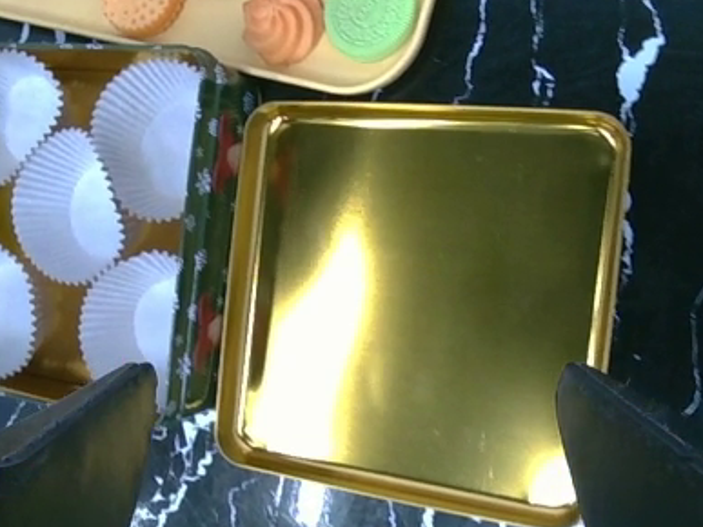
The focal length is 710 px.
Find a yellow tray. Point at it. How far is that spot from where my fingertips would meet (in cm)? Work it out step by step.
Where the fingertips would meet: pixel (352, 382), depth: about 14.9 cm
Yellow tray: pixel (424, 258), depth: about 32.3 cm
Ahead = object depth - fingertip depth = 32.3 - 14.9 = 17.4 cm
Right of the fingertips: about 3.0 cm
Down from the fingertips: about -3.3 cm
Distance = sqrt(ahead^2 + right^2 + down^2) = sqrt(17.4^2 + 3.0^2 + (-3.3)^2) = 18.0 cm
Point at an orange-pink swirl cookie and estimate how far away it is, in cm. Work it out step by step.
Pixel: (284, 9)
Opposite edges: (246, 20), (322, 20)
Apparent size = 322 - 246 = 76 px
Physical size: about 3.7 cm
Depth = focal length * physical size / apparent size = 710 * 3.7 / 76 = 34.6 cm
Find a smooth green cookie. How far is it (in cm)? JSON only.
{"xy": [373, 0], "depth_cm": 31.9}
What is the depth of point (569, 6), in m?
0.302
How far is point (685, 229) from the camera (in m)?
0.288
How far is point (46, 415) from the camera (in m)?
0.110
